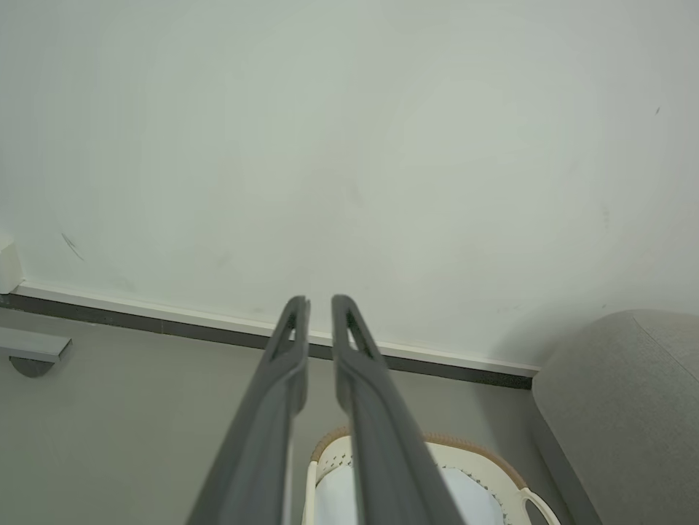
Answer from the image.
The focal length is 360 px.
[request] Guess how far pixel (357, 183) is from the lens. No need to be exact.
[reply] 59 cm
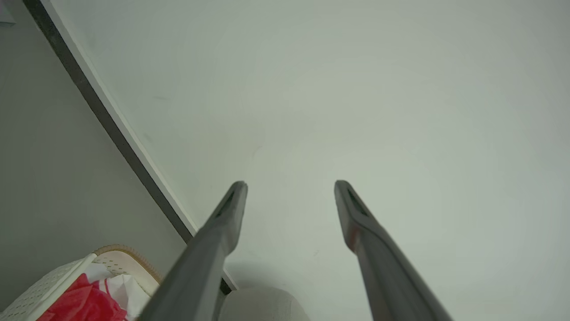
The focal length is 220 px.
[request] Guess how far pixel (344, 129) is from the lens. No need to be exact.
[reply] 57 cm
